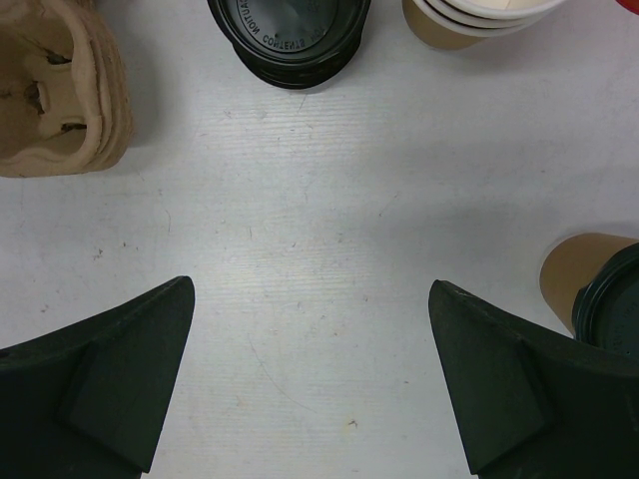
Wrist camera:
Which one is less deep in the scene, the spot at pixel [148, 255] or the spot at pixel [519, 171]?
Answer:
The spot at pixel [519, 171], I think.
What depth does the camera see the spot at pixel [38, 217] at, in inches? No need to be exact.
Answer:
It's roughly 13 in from the lens.
What's the camera depth reading for the spot at pixel [466, 213], in inches? No need to be exact.
Answer:
12 in or so.
What depth would a depth sensor at the camera report for the spot at pixel [164, 54], in inches? No need to be exact.
Answer:
About 11 in from the camera.
camera to the spot at pixel [335, 180] distance pls
[inches] No need to be exact.
Answer:
It's roughly 12 in from the lens.
If I drew a straight line from the spot at pixel [519, 171] to the spot at pixel [466, 213], how long would it be, in inches? No need to be exact.
Answer:
Around 2 in, point to point.
Tell me the distance from the viewpoint to the spot at pixel [430, 55]. [inches] No need to be exact.
Answer:
The depth is 11 in.
